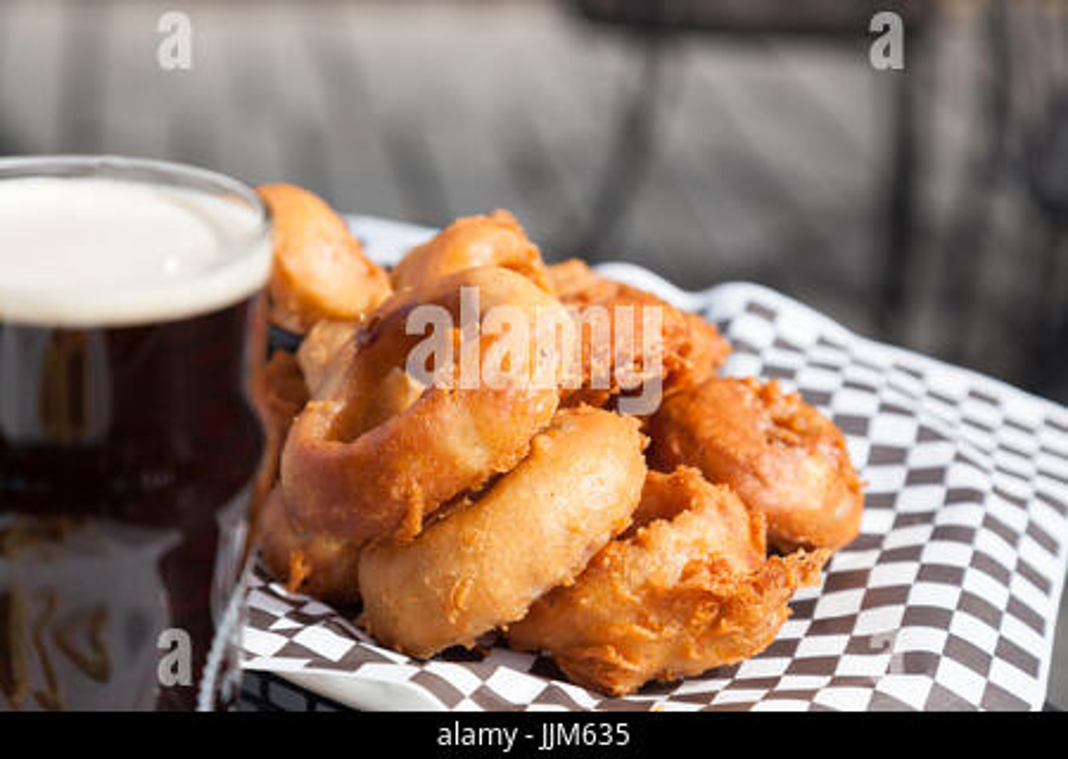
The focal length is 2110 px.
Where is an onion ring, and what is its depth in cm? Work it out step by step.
Pixel: (670, 591)
Edge pixels: (518, 648), (827, 551)
Span in the image = √((827 - 518)² + (648 - 551)²) = 324 px
Actual span ≈ 9.0 cm
Depth = focal length · actual span / span in the image = 2110 · 9.0 / 324 = 58.6 cm
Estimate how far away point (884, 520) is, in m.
0.680
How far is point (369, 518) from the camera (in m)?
0.579
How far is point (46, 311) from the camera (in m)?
0.461
